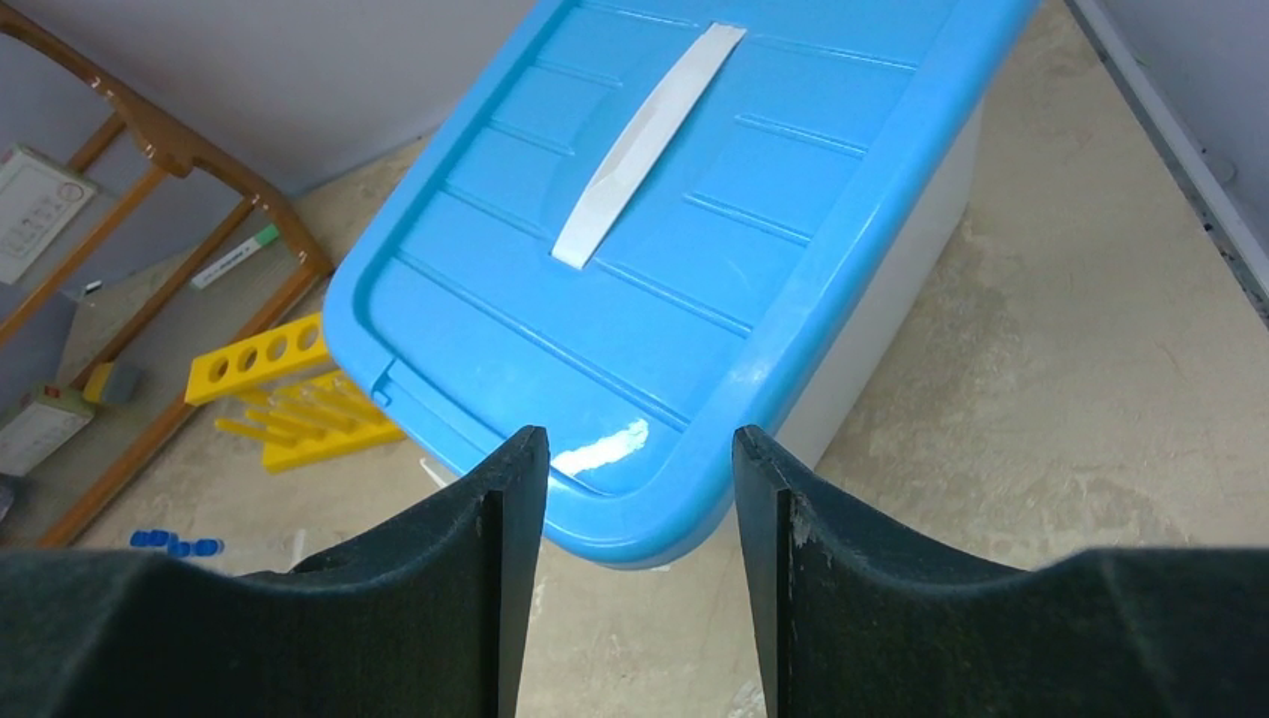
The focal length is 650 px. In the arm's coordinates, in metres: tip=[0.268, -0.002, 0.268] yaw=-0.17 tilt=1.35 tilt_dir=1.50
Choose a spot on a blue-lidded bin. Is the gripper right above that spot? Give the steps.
Blue-lidded bin: pixel (716, 328)
Where the gripper would land: (831, 569)
Error right in the image ≈ -0.003 m
Error up in the image ≈ 0.065 m
Image right, in the arm's axes = (cos(yaw), sin(yaw)) = (cos(-0.17), sin(-0.17)) = (0.986, -0.169)
Image up, in the arm's axes = (-sin(yaw), cos(yaw)) = (0.169, 0.986)
Move = error right × image right + error up × image up = -0.003 × (0.986, -0.169) + 0.065 × (0.169, 0.986) = (0.008, 0.065) m
Goal = tip + move = (0.268, -0.002) + (0.008, 0.065) = (0.276, 0.063) m
Distance to move = √(0.008² + 0.065²) = 0.065 m
Lined up (within 0.02 m)? 0.065 ≥ 0.02, so no
